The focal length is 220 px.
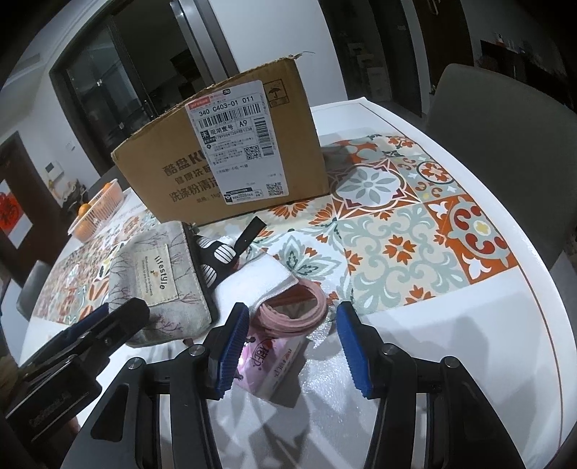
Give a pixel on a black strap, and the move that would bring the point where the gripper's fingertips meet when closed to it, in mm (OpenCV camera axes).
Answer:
(251,231), offset (-32, -50, 40)

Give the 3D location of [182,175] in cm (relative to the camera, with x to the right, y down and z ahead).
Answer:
(-12.1, -8.1, 21.5)

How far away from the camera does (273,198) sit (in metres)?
0.245

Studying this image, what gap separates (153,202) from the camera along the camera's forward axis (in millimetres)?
244

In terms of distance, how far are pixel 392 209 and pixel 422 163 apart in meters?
0.104

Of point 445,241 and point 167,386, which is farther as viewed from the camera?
point 445,241

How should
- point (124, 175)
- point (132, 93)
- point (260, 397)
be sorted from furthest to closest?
1. point (132, 93)
2. point (124, 175)
3. point (260, 397)

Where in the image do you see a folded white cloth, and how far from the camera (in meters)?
(252, 278), 0.145 meters

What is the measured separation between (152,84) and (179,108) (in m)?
4.064

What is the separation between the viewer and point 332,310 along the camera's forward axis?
15.4cm

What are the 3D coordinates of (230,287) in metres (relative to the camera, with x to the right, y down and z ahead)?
(-0.043, 0.027, 0.150)

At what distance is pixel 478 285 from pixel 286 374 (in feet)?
0.510

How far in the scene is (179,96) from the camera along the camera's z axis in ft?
9.021

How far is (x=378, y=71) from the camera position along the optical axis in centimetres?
230.3

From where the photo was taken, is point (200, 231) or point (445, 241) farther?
point (200, 231)

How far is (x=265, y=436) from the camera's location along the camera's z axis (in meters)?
0.104

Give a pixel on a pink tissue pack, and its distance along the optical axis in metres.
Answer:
(269, 364), 0.114 metres

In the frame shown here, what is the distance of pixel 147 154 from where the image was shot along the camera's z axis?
191 mm

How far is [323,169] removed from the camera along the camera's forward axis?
216 mm
